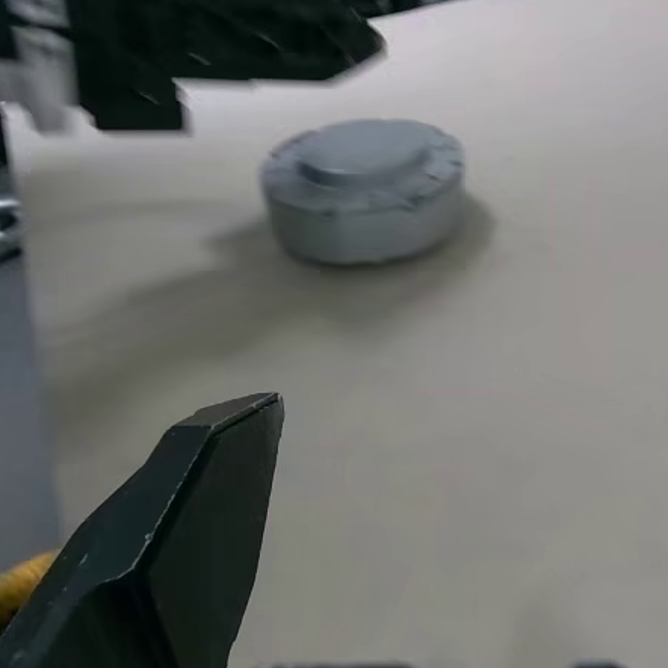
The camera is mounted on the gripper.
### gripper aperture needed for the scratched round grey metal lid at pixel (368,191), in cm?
8.4 centimeters

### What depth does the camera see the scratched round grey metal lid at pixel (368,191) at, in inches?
9.5 inches

